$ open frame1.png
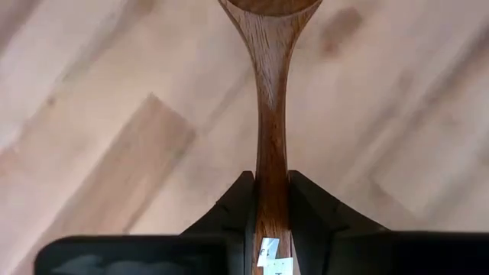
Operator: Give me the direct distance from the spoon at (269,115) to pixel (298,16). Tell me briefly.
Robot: Around 1.5 in.
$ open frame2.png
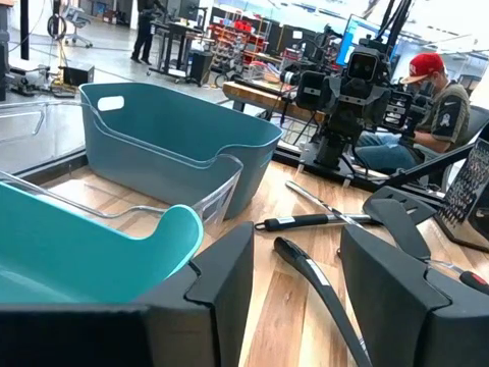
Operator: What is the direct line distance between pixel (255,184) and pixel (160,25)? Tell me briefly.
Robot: Straight line: 180.8 in.
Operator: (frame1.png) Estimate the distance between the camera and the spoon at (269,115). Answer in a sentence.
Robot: The camera is 3.7 in from the spoon at (269,115).
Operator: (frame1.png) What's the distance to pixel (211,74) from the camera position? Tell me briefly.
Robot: Looks like 6.0 in.
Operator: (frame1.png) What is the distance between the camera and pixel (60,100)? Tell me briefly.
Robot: Around 6.1 in.
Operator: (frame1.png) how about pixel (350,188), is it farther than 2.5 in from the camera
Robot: yes
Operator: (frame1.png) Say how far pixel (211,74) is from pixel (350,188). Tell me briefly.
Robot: Approximately 4.4 in.
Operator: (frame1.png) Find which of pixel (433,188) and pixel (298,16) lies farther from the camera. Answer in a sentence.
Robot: It's pixel (433,188).
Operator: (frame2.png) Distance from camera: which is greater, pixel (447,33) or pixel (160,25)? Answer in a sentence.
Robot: Pixel (160,25) is the more distant one.
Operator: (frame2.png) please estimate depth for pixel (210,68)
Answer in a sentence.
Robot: It's roughly 171.7 in from the lens.
